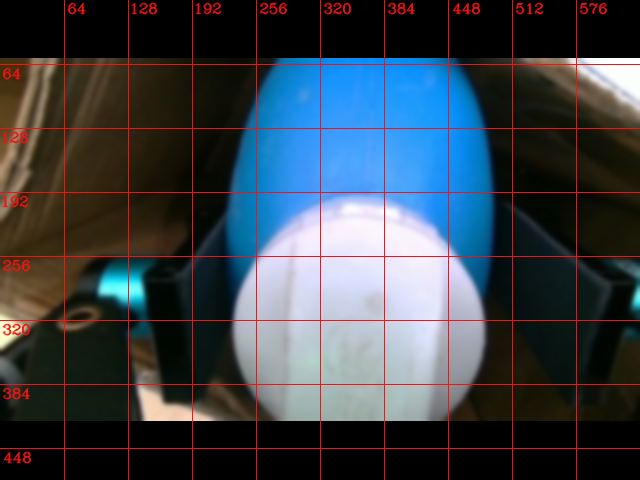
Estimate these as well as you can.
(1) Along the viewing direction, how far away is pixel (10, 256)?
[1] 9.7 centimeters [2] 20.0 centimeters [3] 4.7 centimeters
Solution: 1
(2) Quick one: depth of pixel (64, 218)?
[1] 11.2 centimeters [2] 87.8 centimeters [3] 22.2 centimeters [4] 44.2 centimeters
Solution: 1
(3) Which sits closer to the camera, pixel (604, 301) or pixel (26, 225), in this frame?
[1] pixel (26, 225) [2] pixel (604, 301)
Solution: 2
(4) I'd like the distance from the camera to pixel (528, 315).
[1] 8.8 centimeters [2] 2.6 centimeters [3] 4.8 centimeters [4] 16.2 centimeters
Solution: 1
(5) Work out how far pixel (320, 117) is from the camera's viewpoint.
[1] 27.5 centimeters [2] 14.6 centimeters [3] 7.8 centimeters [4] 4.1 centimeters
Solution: 3
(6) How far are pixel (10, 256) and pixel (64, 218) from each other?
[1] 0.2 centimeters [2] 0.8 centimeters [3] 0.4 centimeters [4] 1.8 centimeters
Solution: 4
